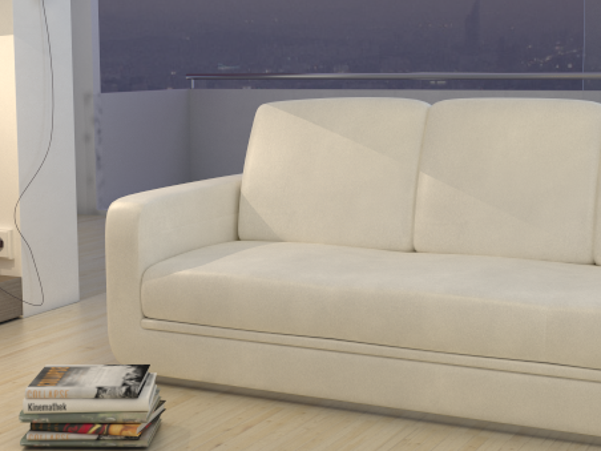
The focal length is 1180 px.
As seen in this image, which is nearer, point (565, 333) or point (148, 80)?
point (565, 333)

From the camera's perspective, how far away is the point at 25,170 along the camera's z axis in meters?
4.53

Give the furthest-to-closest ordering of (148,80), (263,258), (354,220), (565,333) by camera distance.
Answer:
(148,80) > (354,220) > (263,258) > (565,333)

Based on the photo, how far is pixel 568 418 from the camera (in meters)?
3.04

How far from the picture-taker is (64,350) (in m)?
4.06

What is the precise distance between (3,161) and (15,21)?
1.75ft

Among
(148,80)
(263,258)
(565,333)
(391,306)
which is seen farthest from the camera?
(148,80)

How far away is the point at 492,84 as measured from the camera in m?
11.6

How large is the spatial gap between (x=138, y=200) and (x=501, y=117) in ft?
3.81

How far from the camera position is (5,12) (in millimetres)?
4413

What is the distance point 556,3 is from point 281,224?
27.6 feet

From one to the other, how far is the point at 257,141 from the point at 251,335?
875 millimetres

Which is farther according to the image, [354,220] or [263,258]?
[354,220]

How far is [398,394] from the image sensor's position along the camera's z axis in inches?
128

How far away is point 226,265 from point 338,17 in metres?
7.95

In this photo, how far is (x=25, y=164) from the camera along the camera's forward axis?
14.8 feet

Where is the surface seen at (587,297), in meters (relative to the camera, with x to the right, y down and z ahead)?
(0.74, 0.18, 3.05)

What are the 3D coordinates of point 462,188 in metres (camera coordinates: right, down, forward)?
(0.51, -0.12, 3.69)

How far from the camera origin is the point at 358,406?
334 cm

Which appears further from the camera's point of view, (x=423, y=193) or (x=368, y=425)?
(x=423, y=193)

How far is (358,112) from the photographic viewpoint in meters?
3.92

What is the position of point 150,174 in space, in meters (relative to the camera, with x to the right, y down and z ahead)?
(-1.02, -0.35, 8.05)

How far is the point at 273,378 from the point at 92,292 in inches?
72.7
